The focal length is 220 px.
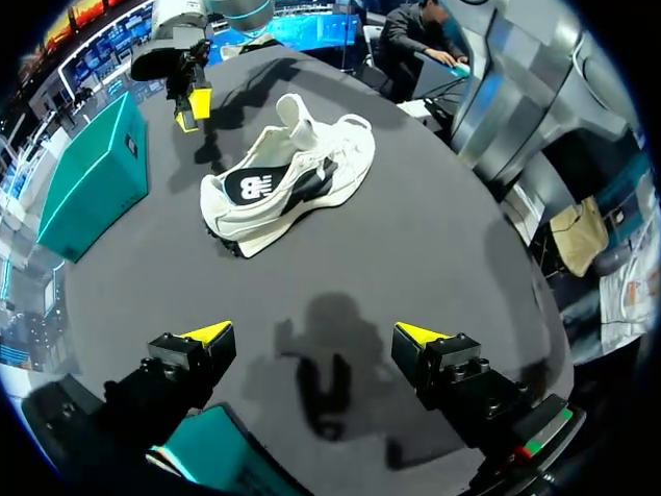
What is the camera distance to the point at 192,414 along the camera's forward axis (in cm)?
19.7

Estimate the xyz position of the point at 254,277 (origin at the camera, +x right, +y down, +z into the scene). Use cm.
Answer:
(-10.2, 4.0, 28.4)

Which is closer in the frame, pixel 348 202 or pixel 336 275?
pixel 336 275

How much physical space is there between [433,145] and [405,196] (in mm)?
182

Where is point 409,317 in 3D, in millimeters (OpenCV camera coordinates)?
(108, 94, 277)

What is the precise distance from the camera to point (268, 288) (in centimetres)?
28.0

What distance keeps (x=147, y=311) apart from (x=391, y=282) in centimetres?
37.8

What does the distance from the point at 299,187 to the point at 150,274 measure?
0.921 feet

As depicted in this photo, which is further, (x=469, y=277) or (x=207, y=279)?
(x=469, y=277)

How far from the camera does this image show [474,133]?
21.41 inches

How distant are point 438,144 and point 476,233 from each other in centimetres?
22.2

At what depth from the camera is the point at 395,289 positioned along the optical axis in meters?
0.291

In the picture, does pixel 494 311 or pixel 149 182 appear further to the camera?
pixel 149 182

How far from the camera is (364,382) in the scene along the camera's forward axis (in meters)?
0.243

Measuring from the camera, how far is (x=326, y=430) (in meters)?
0.214

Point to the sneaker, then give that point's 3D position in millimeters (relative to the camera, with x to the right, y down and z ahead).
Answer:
[289, 180], at (-44, -74, 231)

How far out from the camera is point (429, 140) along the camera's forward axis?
41.3 cm

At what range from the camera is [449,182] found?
0.370 meters
